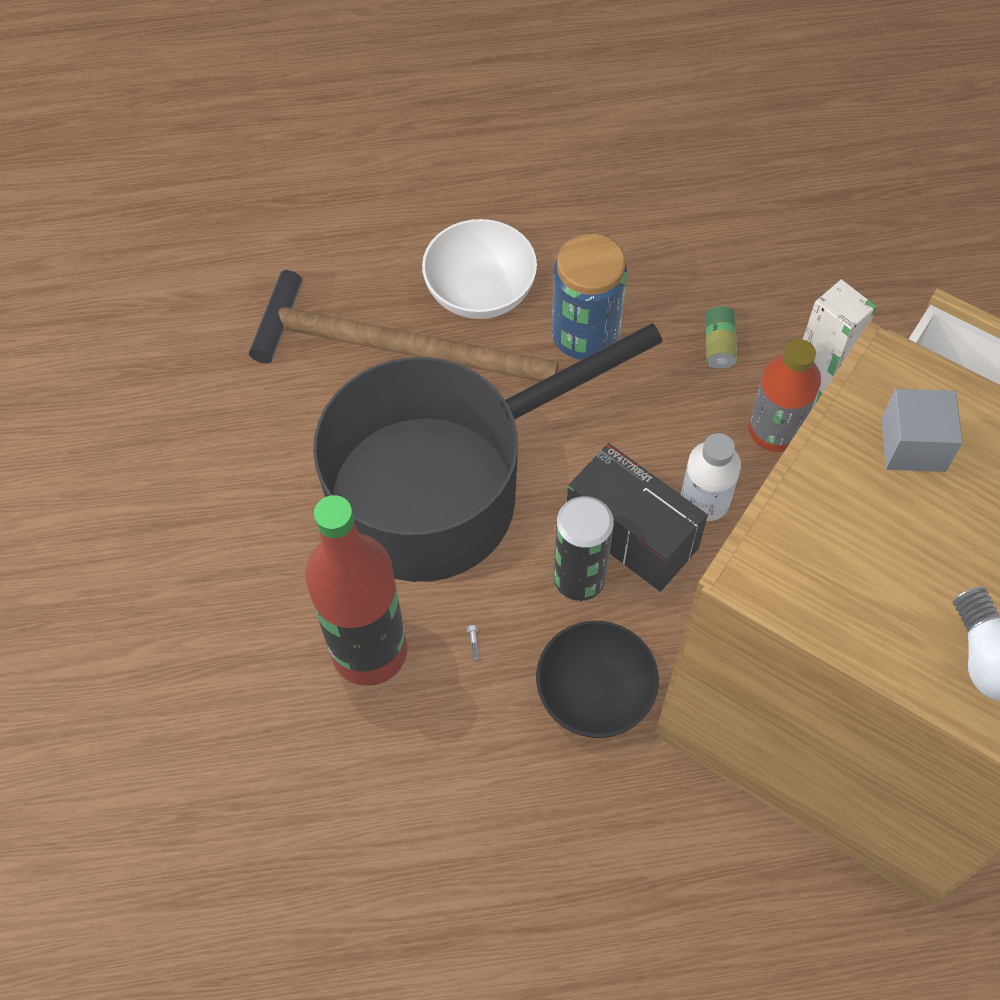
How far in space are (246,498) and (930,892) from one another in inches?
30.29

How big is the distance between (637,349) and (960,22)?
2.458 feet

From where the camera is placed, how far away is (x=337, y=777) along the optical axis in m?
1.30

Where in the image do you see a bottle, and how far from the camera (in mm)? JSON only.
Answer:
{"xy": [712, 475], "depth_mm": 1344}

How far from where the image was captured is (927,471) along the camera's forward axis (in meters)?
1.04

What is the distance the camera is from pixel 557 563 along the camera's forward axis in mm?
1331

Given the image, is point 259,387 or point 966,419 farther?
point 259,387

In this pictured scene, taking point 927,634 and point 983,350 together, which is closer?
point 927,634

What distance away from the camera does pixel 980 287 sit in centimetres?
155.1

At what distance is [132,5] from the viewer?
1772 mm

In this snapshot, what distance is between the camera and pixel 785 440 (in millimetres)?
1434

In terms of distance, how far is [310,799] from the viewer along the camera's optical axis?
4.227ft

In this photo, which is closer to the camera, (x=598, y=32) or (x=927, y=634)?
(x=927, y=634)

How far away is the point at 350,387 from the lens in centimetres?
137.2

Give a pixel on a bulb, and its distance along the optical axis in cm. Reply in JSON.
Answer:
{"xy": [981, 639], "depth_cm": 94.0}

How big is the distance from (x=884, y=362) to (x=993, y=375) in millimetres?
334

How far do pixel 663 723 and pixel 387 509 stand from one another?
1.205ft

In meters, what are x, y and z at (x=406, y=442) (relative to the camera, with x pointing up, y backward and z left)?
(0.061, -1.461, 0.100)

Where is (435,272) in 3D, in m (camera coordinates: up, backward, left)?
(0.257, -1.543, 0.073)
